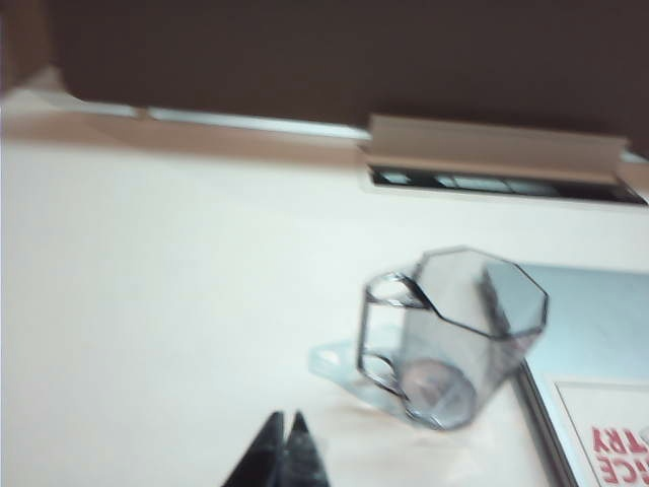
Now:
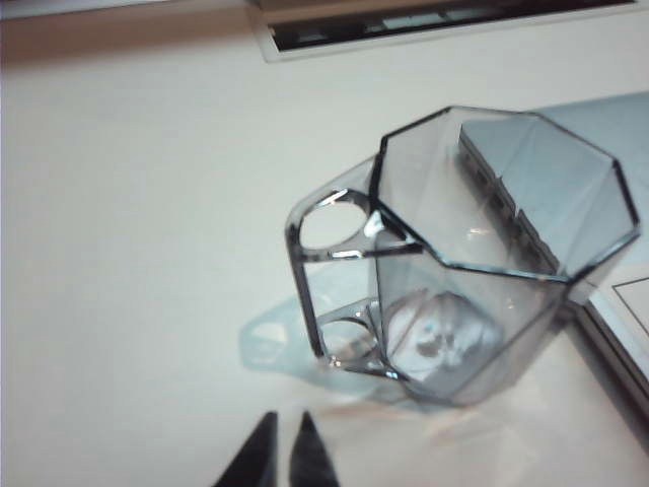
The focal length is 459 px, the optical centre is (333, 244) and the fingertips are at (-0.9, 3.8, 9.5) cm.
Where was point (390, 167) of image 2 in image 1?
[428, 272]
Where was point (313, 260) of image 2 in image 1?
[375, 304]
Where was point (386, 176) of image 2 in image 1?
[424, 274]
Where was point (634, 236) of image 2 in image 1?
[540, 329]
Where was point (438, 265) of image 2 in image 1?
[435, 316]
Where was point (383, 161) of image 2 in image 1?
[424, 267]
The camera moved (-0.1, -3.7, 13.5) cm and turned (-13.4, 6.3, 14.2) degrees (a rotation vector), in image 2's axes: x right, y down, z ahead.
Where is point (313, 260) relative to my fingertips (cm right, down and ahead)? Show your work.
Same point in image 1: (375, 304)
Lens distortion: small
Corrected for the turn = (375, 304) rotated by (13.4, -6.3, -14.2) degrees = (325, 191)
Disparity in y = 191 − 260 = -69 px
Pixels from centre = 191 − 244 = -53 px
Depth = (focal length × move down − pixels from centre × move ahead) / disparity = (459 × (-3.7) − (-53) × 13.5) / (-69) = (-1698.3 − (-715.5)) / (-69) = -982.8 / (-69) = 14.2 cm
Right of the camera = (x − centre x) × depth / focal length = (313 − 333) × 14.2 / 459 = -0.6 cm
Down from the camera = (y − centre y) × depth / focal length = (260 − 244) × 14.2 / 459 = 0.5 cm
Offset = (right, down, depth) − fingertips = (-0.6, 0.5, 14.2) − (-0.9, 3.8, 9.5) = (0.3, -3.3, 4.7) cm
Between the fingers? no
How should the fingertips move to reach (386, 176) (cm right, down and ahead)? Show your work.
Same point in image 1: (424, 274)
Lens distortion: small
Corrected for the turn = (424, 274) rotated by (13.4, -6.3, -14.2) degrees = (365, 150)
Disparity in y = 150 − 176 = -26 px
Pixels from centre = 150 − 244 = -94 px
Depth = (focal length × move down − pixels from centre × move ahead) / disparity = (459 × (-3.7) − (-94) × 13.5) / (-26) = (-1698.3 − (-1269)) / (-26) = -429.3 / (-26) = 16.5 cm
Right of the camera = (x − centre x) × depth / focal length = (386 − 333) × 16.5 / 459 = 1.9 cm
Down from the camera = (y − centre y) × depth / focal length = (176 − 244) × 16.5 / 459 = -2.4 cm
Offset = (right, down, depth) − fingertips = (1.9, -2.4, 16.5) − (-0.9, 3.8, 9.5) = (2.8, -6.2, 7.0) cm
Between the fingers? no
